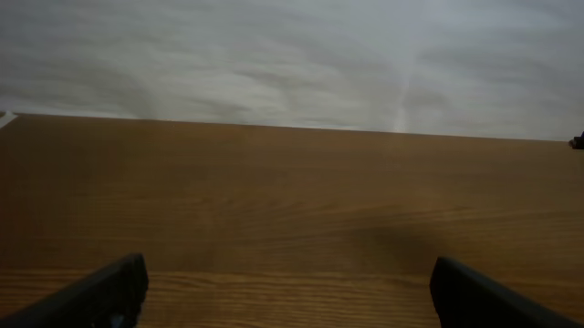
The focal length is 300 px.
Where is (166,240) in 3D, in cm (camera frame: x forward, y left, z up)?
(33.3, 13.4, -8.6)

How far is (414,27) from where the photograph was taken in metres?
0.52

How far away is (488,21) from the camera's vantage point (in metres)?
0.51

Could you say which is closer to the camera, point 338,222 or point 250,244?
point 250,244

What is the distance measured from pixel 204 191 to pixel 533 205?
48.6 centimetres

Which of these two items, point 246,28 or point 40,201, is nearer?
point 40,201

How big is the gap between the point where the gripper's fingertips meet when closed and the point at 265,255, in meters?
0.24

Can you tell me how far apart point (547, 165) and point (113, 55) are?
833 millimetres

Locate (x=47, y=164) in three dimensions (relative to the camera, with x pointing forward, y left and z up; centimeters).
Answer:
(45.2, 36.6, 0.1)

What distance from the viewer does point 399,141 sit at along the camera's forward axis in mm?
608

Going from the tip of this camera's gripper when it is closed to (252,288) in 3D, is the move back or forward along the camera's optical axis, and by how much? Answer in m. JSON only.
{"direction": "forward", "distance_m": 0.191}

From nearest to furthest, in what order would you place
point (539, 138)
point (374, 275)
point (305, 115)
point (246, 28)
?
point (374, 275)
point (246, 28)
point (305, 115)
point (539, 138)

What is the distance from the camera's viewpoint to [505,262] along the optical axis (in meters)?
0.34

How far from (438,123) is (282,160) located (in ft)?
1.19

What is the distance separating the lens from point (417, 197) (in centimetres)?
43.9

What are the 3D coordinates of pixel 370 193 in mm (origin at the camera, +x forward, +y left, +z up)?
(441, -127, -43)

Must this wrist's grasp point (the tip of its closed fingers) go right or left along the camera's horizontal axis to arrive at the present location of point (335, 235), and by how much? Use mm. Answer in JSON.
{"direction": "right", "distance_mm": 60}

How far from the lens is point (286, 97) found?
0.59 m

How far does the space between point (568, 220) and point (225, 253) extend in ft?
1.55

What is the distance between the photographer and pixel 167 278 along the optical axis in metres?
0.29

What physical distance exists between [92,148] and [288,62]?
14.77 inches

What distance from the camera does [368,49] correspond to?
53.8cm

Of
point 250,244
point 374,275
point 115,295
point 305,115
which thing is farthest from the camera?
point 305,115

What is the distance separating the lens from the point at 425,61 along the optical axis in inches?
21.70

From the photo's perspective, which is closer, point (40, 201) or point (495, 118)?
point (40, 201)

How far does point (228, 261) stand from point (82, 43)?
18.87 inches

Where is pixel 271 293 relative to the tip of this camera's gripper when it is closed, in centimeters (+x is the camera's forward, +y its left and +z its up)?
(18.7, 1.4, -8.8)
